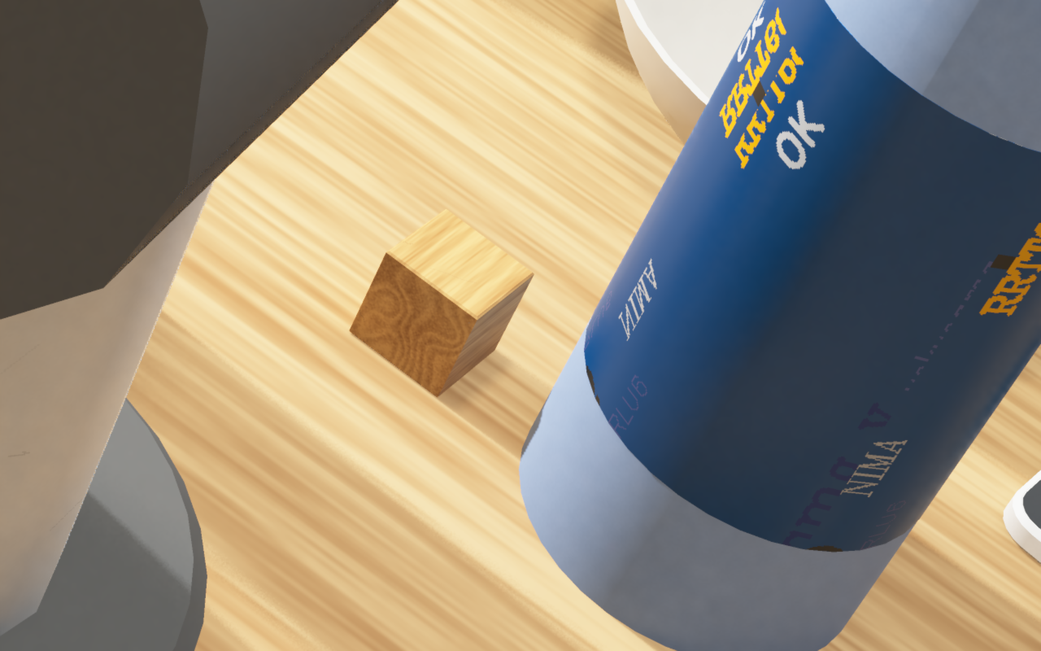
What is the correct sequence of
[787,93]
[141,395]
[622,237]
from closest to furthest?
[787,93] < [141,395] < [622,237]

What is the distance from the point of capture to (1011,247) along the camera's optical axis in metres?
0.542

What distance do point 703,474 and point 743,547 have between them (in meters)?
0.020

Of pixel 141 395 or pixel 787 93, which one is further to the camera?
pixel 141 395

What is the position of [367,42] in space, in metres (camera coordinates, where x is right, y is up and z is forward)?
(-0.042, 0.077, 0.745)

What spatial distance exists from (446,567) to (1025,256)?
0.150 metres

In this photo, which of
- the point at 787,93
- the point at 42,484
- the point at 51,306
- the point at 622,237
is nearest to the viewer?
the point at 51,306

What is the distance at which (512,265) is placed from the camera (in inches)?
25.67

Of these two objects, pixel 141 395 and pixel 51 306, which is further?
pixel 141 395

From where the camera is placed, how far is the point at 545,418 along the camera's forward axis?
0.633m

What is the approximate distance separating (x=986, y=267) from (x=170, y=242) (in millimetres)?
180

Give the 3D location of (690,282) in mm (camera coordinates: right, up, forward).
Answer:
(36, 9, 576)

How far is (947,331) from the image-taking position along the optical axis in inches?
21.87

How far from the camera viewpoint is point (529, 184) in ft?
2.383

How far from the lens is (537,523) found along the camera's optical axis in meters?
0.628

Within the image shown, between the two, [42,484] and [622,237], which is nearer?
[42,484]

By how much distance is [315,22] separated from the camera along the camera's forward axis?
0.392 meters

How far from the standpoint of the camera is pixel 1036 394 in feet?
2.445

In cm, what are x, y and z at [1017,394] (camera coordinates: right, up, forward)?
(13.5, -1.9, 74.2)

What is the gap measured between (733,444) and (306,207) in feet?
0.498

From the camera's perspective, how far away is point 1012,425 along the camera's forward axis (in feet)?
2.397

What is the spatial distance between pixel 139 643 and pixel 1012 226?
187 millimetres

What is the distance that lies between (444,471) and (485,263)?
52 millimetres
